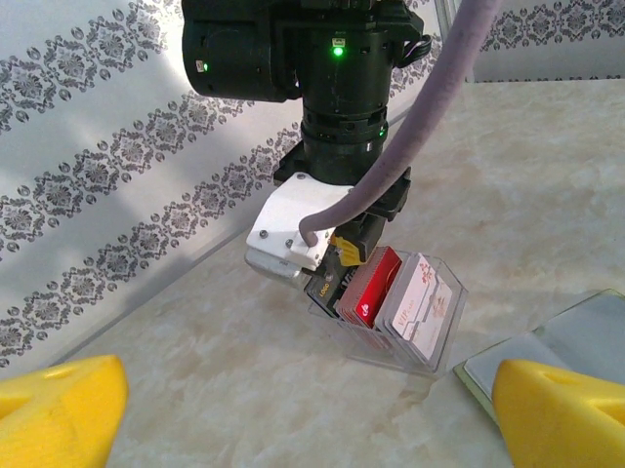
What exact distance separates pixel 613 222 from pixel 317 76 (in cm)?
35.0

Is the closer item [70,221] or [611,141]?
[611,141]

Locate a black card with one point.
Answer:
(325,283)

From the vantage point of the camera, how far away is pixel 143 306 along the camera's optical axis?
0.615 metres

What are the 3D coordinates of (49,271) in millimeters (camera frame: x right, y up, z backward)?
(-379, -51, -561)

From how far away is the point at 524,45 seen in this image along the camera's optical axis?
0.744 metres

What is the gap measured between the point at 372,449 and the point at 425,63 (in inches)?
31.23

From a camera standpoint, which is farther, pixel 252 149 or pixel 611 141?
pixel 252 149

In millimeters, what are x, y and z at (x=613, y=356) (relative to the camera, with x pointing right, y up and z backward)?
(228, -88, -281)

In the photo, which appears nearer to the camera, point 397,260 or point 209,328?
point 397,260

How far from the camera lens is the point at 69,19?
496 millimetres

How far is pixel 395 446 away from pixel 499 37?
81.0cm

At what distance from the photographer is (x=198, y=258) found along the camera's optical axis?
0.675 metres

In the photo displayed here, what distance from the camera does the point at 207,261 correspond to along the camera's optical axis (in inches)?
25.23

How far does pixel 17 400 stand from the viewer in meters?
0.070

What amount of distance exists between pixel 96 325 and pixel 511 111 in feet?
2.529

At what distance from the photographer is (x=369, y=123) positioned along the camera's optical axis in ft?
0.805

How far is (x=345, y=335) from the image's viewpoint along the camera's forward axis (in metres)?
0.360

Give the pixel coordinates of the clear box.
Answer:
(441, 342)
